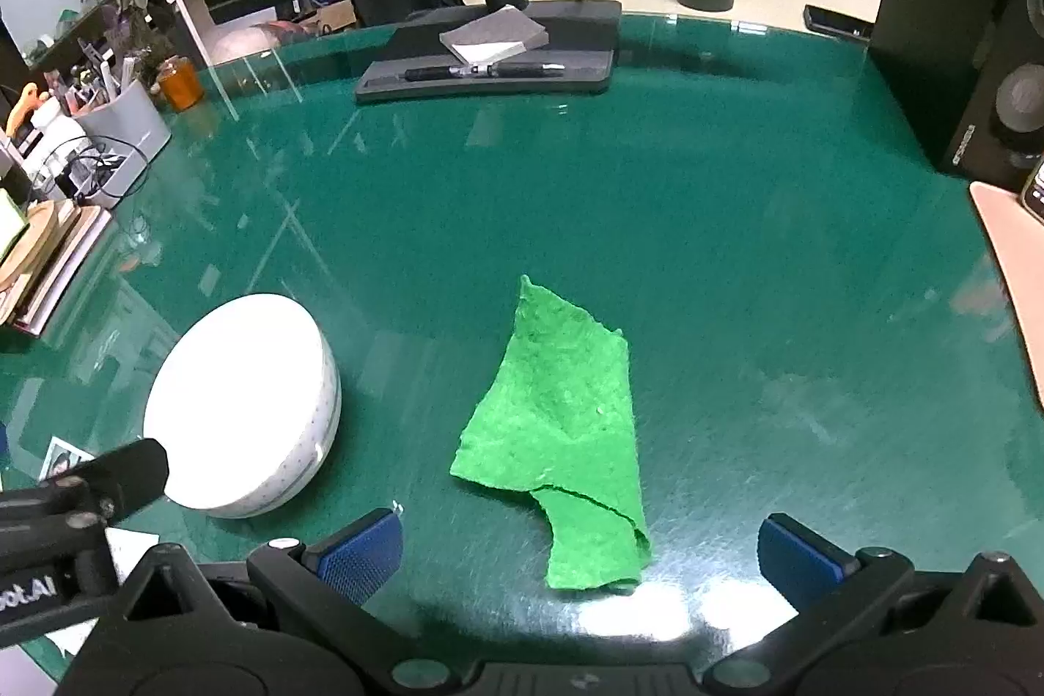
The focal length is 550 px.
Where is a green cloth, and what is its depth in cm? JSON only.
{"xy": [551, 430], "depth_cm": 23.3}
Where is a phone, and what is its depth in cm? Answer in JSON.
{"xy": [825, 22], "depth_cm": 50.9}
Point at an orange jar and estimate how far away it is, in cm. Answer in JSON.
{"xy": [181, 85], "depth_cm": 43.1}
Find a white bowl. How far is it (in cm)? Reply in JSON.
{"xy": [246, 396], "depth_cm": 20.4}
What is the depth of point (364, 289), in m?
0.294
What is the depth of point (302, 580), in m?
0.078
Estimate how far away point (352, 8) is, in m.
1.372
